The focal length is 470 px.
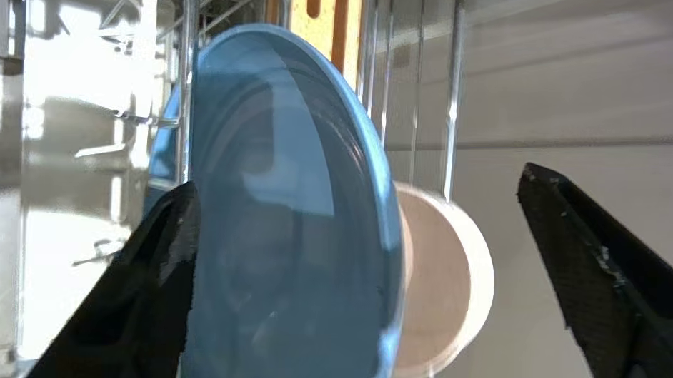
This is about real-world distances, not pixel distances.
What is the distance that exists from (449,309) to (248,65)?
169 millimetres

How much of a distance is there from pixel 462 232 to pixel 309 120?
11.7cm

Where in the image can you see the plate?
[288,245]

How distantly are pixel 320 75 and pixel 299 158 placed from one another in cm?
4.3

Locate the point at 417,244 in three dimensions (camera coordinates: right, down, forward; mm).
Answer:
(48, 34, 283)

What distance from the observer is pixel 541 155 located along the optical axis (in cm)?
35.6

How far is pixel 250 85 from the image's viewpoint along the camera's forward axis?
229mm

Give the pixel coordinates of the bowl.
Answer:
(446, 289)

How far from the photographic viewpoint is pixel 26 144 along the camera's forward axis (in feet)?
1.82

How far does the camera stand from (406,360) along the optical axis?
26.8 centimetres

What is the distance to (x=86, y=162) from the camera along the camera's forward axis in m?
0.59

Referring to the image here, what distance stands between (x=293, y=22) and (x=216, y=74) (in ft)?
0.21

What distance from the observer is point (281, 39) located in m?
0.19

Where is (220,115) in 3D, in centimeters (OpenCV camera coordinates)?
(-6.1, -3.9, 24.6)

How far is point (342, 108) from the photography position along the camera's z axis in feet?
0.57

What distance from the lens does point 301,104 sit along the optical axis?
206mm
